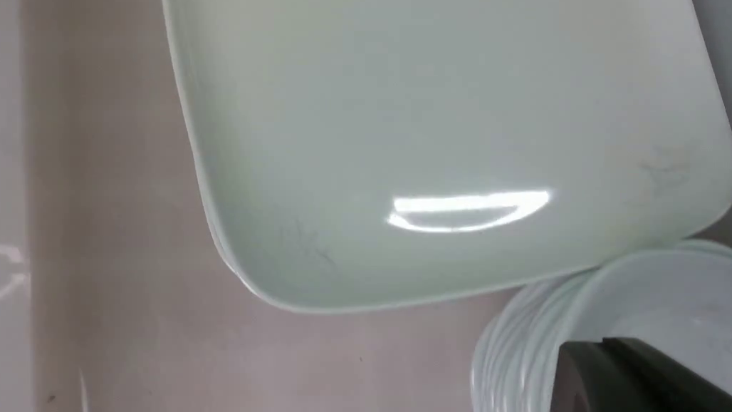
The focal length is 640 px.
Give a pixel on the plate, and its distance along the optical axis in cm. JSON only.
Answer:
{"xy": [439, 126], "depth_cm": 30.3}

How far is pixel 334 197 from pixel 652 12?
0.178m

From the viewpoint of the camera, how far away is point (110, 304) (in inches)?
11.85

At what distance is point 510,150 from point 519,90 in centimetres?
3.2

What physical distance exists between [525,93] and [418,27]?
61 mm

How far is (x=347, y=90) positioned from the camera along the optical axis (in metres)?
0.303

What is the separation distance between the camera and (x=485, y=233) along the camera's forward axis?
0.280 m

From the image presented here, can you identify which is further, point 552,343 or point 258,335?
point 258,335

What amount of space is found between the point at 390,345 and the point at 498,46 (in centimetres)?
15.7

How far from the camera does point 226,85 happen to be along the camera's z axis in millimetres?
279

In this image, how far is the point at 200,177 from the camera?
25.1 centimetres

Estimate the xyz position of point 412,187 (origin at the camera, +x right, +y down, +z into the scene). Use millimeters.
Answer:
(21, -8, 288)

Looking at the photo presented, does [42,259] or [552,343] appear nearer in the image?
[552,343]

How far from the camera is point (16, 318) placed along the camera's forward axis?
0.292 metres

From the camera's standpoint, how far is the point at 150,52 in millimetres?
326

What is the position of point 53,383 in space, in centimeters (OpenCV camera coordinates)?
(-14.2, 8.1, 29.0)

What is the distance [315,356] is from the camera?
1.029 feet

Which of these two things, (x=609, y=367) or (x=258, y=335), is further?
(x=258, y=335)
